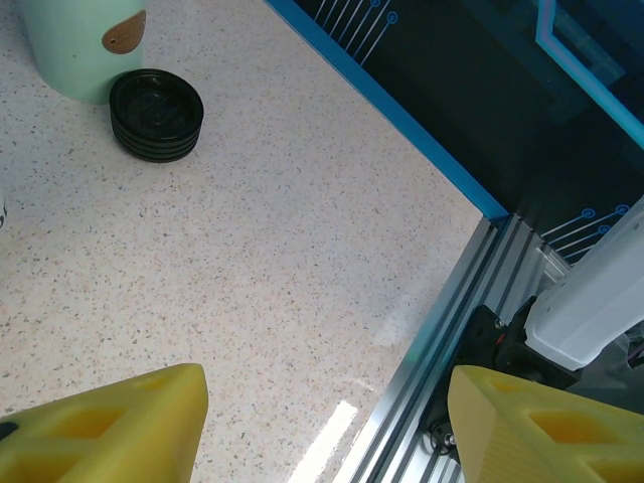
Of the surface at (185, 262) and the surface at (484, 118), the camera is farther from the surface at (484, 118).
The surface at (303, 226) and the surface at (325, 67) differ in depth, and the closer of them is the surface at (303, 226).
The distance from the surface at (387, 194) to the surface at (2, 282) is 444 mm.
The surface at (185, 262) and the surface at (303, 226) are 146 mm apart.
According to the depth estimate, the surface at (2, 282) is 329 mm from the camera.
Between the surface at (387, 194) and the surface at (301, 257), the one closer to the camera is the surface at (301, 257).
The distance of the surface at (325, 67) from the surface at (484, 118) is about 261 mm.
